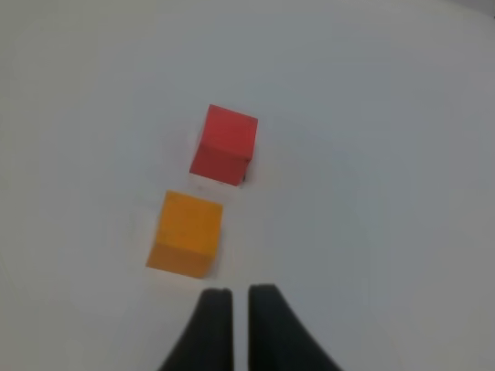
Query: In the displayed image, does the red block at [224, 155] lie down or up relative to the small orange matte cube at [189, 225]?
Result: up
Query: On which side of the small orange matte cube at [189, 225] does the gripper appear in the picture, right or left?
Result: right
